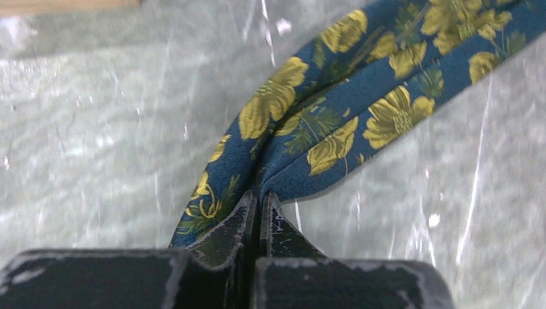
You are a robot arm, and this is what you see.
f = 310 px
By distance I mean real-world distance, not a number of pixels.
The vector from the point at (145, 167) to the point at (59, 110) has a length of 45 mm.
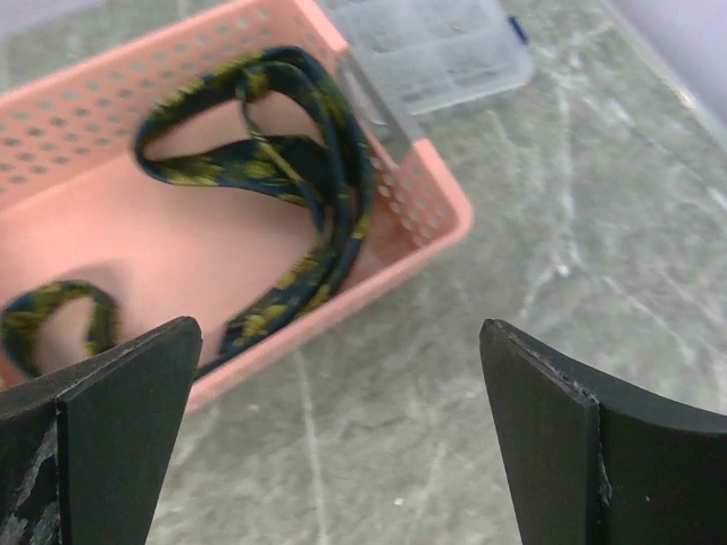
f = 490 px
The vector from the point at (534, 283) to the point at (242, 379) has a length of 217 mm.
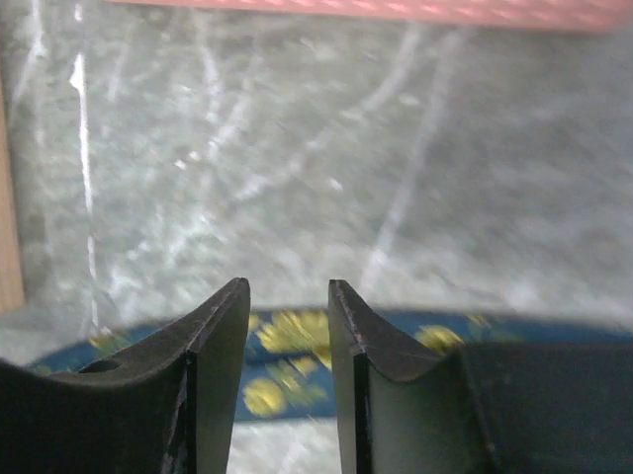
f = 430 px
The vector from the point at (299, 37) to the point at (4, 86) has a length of 208 mm.
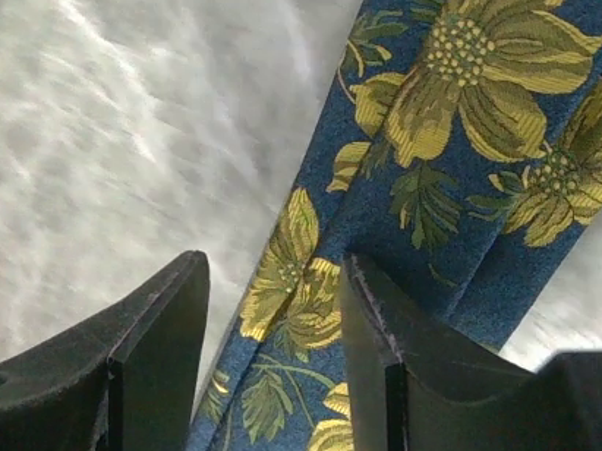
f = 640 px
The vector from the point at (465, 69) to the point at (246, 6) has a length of 55 mm.
